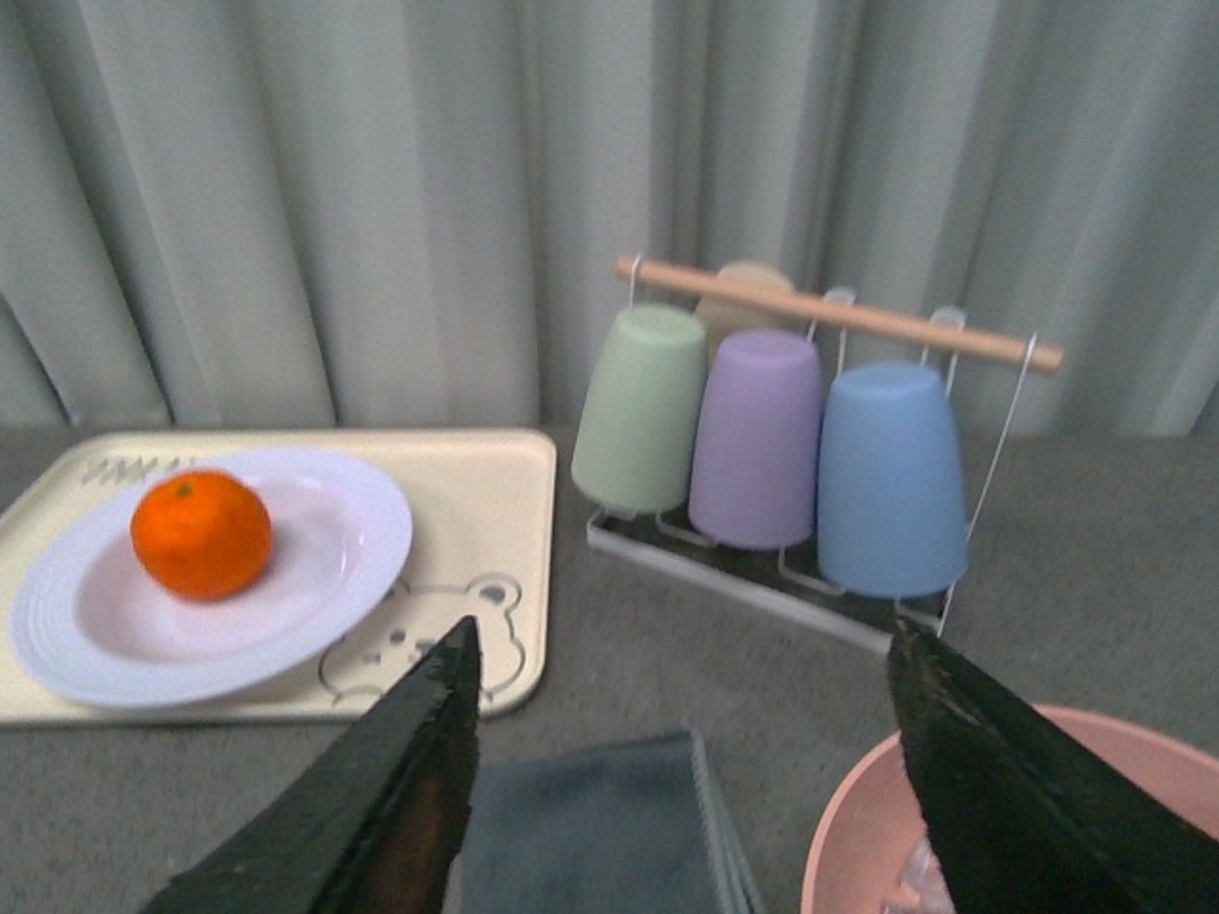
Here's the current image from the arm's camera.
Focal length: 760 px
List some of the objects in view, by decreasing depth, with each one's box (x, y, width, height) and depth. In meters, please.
- cream tray: [0, 430, 556, 295], 0.568 m
- cup drying rack: [587, 255, 478, 398], 0.479 m
- green cup: [571, 303, 136, 211], 0.452 m
- orange fruit: [130, 470, 142, 132], 0.439 m
- white plate: [10, 447, 403, 261], 0.438 m
- purple cup: [688, 329, 135, 221], 0.421 m
- blue cup: [817, 362, 151, 236], 0.385 m
- dark gray cloth: [461, 731, 303, 183], 0.348 m

